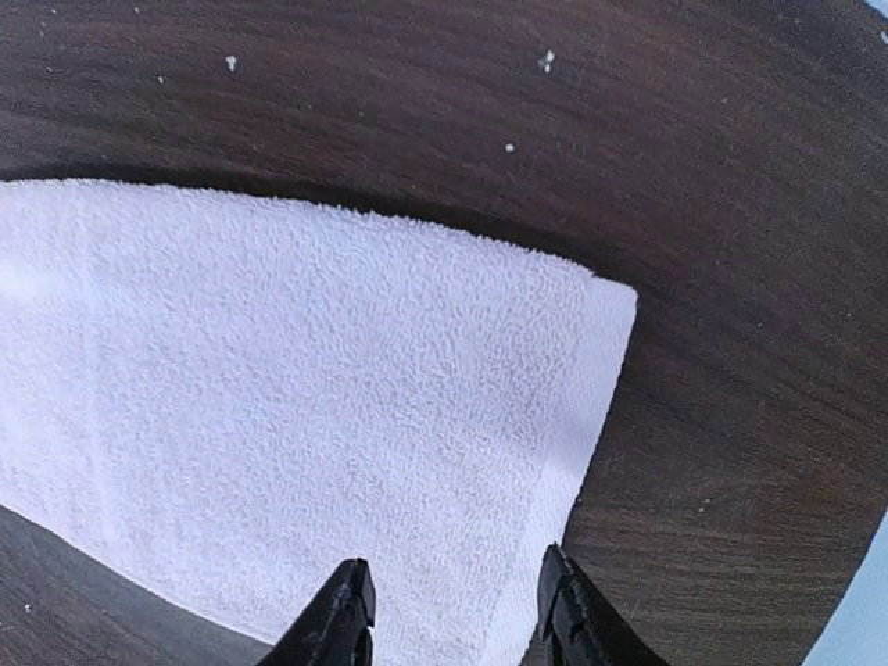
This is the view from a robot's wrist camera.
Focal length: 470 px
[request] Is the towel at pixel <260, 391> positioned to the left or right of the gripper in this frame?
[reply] Pretty sure it's left.
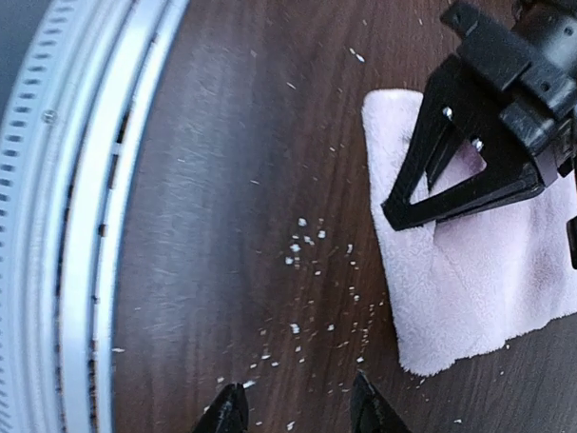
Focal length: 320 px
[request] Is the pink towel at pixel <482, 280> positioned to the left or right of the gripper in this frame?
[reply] Pretty sure it's right.
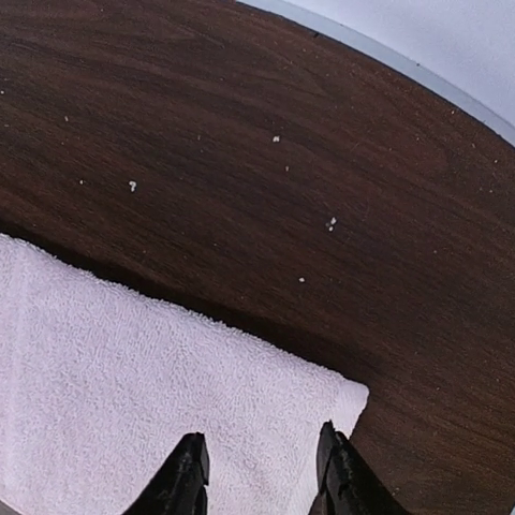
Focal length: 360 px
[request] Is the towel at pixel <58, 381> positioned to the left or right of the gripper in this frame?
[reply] Pretty sure it's left.
